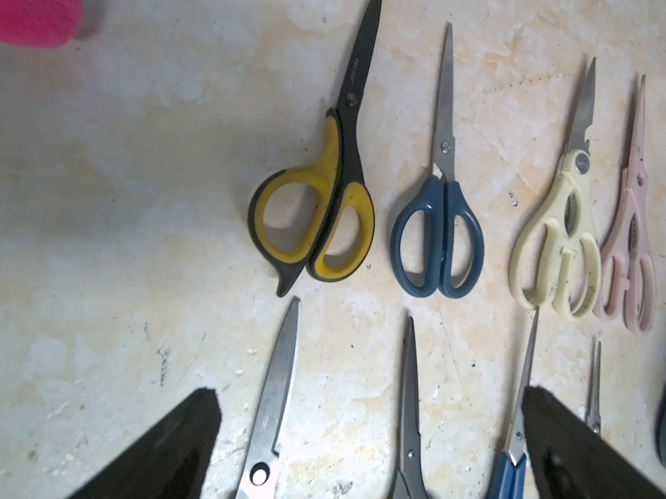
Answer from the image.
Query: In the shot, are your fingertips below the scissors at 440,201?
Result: yes
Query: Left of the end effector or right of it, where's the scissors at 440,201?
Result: right
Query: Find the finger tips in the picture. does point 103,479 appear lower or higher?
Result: lower
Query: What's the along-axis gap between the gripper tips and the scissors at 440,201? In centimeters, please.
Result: 12.1
